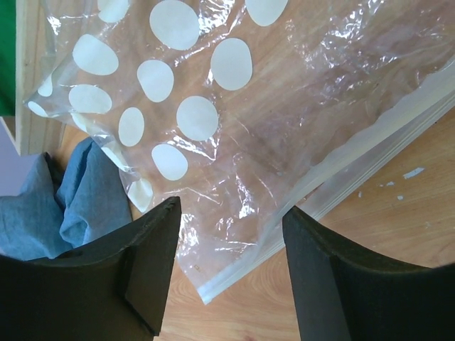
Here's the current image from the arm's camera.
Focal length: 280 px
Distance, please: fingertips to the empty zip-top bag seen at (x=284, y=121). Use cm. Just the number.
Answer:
5.6
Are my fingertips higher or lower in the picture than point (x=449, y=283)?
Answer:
higher
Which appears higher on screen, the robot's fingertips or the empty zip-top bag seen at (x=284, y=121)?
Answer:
the empty zip-top bag seen at (x=284, y=121)
